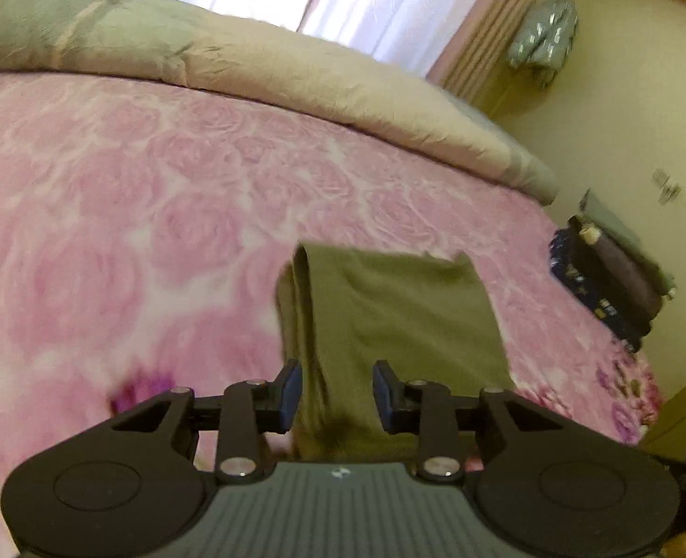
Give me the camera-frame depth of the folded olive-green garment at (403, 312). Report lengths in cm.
About 27.1cm from the camera.
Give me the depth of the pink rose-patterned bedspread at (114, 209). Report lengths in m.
Estimated at 0.269m.
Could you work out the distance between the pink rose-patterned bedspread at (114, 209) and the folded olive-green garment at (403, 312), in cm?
Straight line: 27.4cm.
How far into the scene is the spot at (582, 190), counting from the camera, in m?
The depth is 1.584m.
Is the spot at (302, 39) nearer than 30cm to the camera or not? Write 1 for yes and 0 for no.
0
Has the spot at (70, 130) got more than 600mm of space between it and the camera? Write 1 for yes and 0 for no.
0
